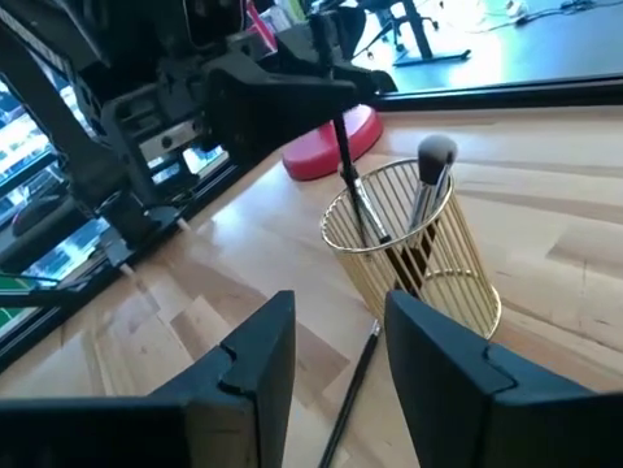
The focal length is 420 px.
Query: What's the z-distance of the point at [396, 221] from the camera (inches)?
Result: 10.7 inches from the camera.
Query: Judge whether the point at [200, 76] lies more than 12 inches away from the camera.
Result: No
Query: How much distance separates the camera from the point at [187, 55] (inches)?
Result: Roughly 9.2 inches.
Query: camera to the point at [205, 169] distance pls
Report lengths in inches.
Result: The point at [205, 169] sits about 30.1 inches away.
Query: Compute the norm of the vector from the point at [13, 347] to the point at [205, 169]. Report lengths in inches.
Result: It comes to 15.8 inches.
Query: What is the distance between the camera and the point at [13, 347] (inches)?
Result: About 22.7 inches from the camera.
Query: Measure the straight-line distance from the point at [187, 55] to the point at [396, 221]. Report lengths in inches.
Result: Around 6.3 inches.
